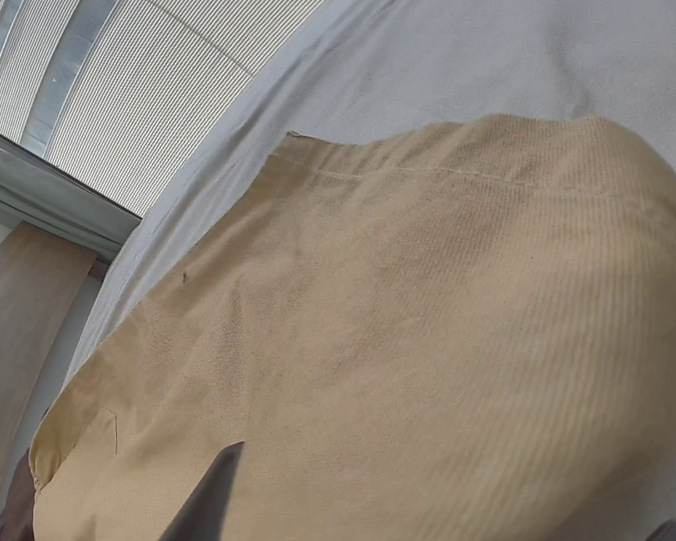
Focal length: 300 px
Point (330,159) — depth?
Close to 190 mm.
Which is more close to camera, point (27,397) or point (429,41)?
Point (429,41) is closer to the camera.
Of point (165,301) and point (13,416), is the latter farther from the camera? (Y/N)
Y.
Guess how far point (55,286) is from the lens.
824 mm, roughly.
distance from camera to point (11,414)?
I'd estimate 479 mm.
